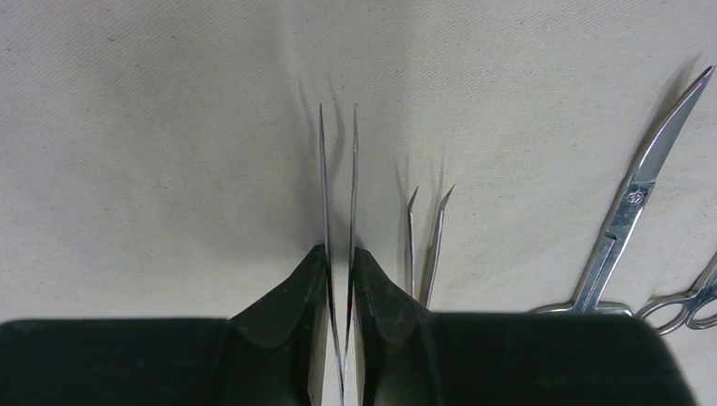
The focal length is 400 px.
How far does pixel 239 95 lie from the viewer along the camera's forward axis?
0.11 m

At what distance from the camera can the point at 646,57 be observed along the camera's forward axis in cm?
11.4

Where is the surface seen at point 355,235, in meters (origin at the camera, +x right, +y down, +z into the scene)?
(-0.001, 0.011, 0.142)

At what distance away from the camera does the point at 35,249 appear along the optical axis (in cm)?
13.0

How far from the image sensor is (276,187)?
0.13 m

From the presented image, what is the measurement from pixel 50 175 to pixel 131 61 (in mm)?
47

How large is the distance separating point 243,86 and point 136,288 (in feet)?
0.30

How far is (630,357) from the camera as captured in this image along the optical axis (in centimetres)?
3.2

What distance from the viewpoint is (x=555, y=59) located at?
0.365ft

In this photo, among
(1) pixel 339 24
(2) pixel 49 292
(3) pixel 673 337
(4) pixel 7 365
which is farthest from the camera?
(3) pixel 673 337

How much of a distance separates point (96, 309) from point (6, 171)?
6.3cm

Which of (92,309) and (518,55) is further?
(92,309)

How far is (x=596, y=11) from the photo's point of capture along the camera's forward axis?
0.10 metres

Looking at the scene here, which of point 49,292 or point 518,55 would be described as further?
point 49,292

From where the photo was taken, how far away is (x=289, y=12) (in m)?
0.10

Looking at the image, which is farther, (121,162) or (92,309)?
(92,309)

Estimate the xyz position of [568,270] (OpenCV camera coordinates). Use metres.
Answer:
(0.085, 0.028, 0.166)

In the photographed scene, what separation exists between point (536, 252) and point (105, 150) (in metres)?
0.15

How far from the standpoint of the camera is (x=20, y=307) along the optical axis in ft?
0.48

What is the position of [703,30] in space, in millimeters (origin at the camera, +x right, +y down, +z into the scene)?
(93, -46, 111)

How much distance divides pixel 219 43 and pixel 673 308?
0.22 m

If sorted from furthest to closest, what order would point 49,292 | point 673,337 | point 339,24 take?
1. point 673,337
2. point 49,292
3. point 339,24

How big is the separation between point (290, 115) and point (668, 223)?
0.482 ft
